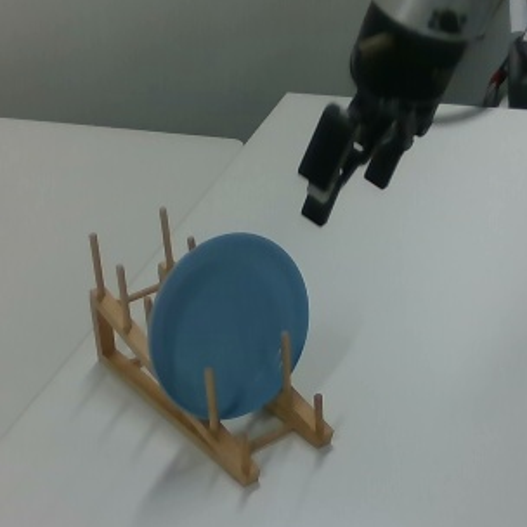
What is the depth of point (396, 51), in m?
0.721
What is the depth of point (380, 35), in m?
0.723
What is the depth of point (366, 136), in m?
0.771
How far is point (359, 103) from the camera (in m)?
0.756
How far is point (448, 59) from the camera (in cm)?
72.5
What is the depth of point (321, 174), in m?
0.773
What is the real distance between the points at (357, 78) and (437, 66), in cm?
5.7
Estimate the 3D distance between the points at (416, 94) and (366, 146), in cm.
5.5
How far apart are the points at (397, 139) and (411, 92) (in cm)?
10.1
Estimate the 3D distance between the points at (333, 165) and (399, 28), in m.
0.102
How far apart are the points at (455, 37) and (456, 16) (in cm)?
1.6
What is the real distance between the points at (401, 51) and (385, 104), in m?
0.047
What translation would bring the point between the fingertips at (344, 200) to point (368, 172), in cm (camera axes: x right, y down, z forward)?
2.3, -2.8, 2.6
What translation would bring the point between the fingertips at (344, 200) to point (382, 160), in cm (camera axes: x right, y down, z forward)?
3.3, -3.5, 1.2
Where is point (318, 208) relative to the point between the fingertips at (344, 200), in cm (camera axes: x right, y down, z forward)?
-2.6, 1.5, -5.2
